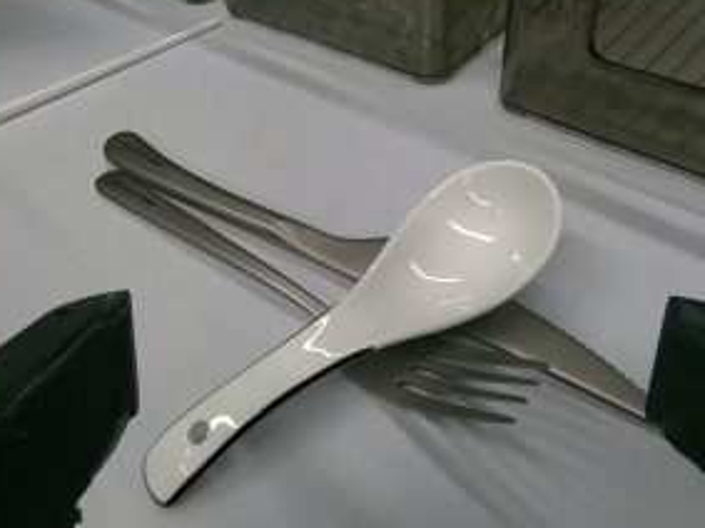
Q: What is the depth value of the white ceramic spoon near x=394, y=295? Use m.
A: 0.150 meters
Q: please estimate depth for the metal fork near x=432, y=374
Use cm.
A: 14.9 centimeters
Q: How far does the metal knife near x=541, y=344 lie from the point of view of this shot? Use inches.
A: 5.8 inches
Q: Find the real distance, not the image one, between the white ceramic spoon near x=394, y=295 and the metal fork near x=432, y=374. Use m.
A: 0.024 meters
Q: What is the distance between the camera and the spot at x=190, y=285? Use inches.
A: 7.1 inches
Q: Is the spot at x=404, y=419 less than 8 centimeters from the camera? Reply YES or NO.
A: NO
